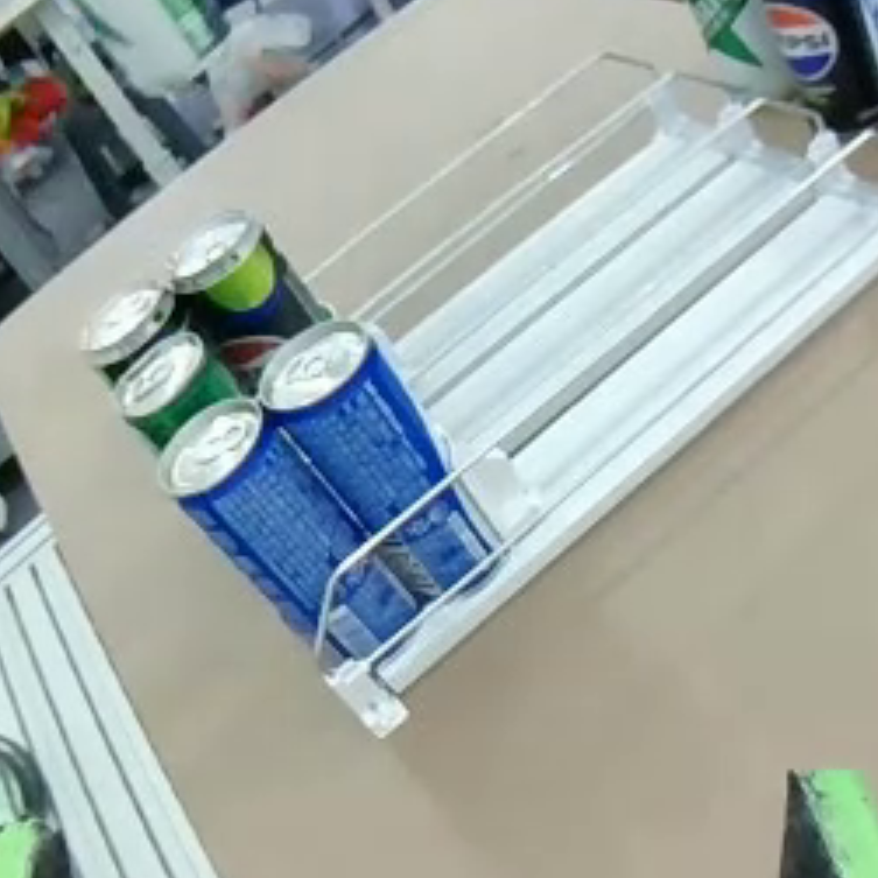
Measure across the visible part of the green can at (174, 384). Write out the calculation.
Physical size ≈ 4.9 cm
Endpoints: (123, 417), (215, 359)
Apparent size = sqrt((215 - 123)^2 + (417 - 359)^2) = 109 px
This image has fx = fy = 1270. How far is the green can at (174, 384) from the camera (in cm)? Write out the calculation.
Depth = focal length * physical size / apparent size = 1270 * 4.9 / 109 = 57.1 cm
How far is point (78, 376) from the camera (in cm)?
93.6
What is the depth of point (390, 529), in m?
0.524
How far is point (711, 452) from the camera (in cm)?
57.8
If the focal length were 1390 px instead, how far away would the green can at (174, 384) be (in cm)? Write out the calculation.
Depth = focal length * physical size / apparent size = 1390 * 4.9 / 109 = 62.5 cm
